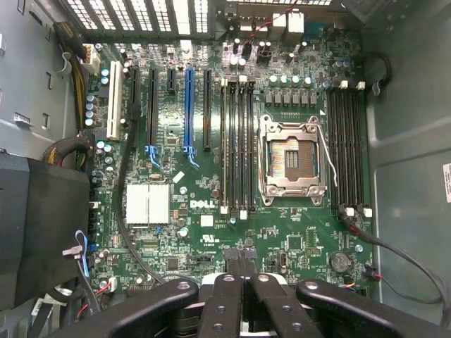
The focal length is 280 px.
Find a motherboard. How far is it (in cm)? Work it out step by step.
Location: (246, 160)
Opposite edges: (93, 168), (366, 157)
Size in the image = √((366 - 93)² + (168 - 157)²) = 273 px
Physical size ≈ 31.1 cm
Depth = focal length × physical size / size in the image = 280 × 31.1 / 273 = 31.9 cm
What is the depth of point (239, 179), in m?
0.307
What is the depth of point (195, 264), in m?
0.298
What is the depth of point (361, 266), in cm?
31.0
